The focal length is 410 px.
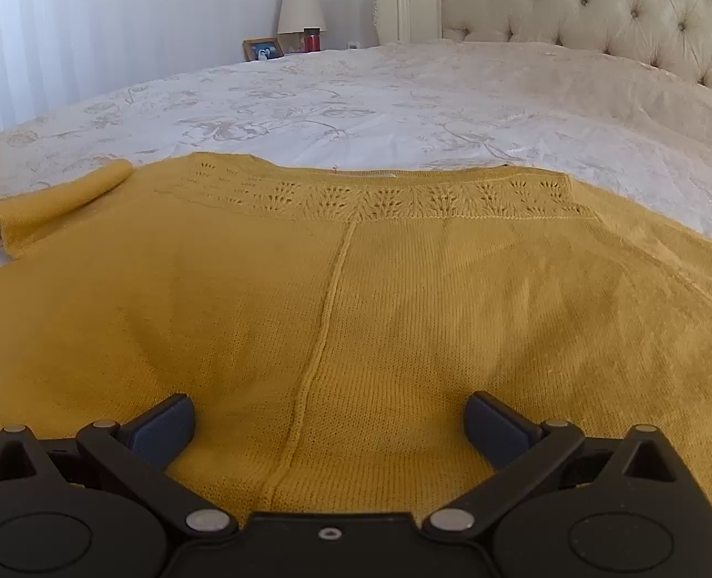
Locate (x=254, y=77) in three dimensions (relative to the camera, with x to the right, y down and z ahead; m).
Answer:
(-0.190, -0.414, 0.713)

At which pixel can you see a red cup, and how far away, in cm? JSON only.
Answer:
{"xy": [312, 40], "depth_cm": 127.4}

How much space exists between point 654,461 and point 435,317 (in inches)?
3.61

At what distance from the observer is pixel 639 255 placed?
0.189 m

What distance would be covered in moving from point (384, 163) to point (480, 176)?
75 millimetres

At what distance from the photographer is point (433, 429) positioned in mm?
111

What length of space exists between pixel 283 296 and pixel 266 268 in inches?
0.93

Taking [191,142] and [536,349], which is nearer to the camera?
[536,349]

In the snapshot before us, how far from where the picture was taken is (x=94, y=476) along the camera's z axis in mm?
70

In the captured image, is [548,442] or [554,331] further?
[554,331]

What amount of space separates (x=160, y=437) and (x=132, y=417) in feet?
0.094

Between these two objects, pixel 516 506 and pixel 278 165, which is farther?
pixel 278 165

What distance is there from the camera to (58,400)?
11.0 cm

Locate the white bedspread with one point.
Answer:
(383, 101)

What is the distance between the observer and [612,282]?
0.164 meters

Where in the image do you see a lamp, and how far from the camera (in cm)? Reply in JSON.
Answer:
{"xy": [301, 10], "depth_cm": 135.1}

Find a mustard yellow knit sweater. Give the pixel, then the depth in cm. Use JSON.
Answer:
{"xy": [328, 295], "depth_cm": 15.7}

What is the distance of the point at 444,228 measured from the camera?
0.204m

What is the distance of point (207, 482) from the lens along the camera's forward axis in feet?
0.319

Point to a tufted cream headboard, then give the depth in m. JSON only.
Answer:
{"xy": [605, 1], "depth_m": 0.793}

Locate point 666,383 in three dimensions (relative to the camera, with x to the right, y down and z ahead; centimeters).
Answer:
(10.9, 3.1, 11.2)

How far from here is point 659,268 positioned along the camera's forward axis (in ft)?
0.583
